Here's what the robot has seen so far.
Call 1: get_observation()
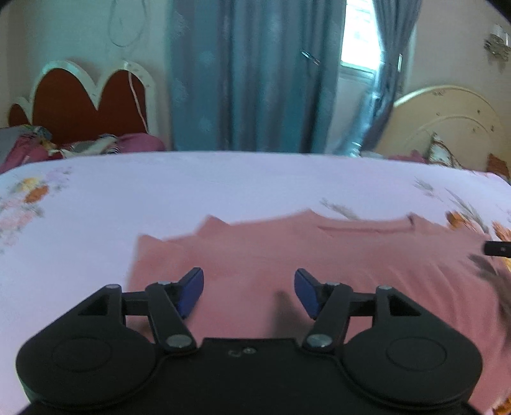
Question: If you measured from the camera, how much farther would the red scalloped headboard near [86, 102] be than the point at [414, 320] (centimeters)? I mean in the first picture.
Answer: The gap is 98 centimetres.

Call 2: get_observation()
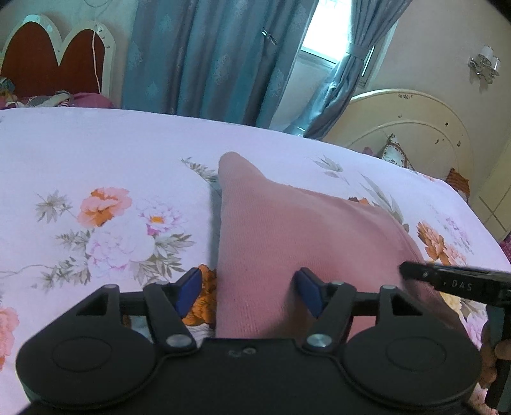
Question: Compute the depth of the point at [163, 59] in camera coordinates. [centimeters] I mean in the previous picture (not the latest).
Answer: It's about 100 centimetres away.

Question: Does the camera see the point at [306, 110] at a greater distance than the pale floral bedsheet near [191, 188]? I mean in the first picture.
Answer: yes

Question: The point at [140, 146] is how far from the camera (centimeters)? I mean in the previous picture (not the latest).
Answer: Its depth is about 111 centimetres.

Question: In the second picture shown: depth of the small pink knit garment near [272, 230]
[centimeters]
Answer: 18 centimetres.

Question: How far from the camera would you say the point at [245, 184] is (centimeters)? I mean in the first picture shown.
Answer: I'd say 34 centimetres.

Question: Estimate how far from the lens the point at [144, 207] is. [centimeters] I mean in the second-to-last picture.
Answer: Estimated at 29 centimetres.

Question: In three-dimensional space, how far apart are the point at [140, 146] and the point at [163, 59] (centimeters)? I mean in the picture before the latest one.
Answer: Around 50 centimetres.

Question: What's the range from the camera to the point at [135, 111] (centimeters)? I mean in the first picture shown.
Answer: About 111 centimetres from the camera.

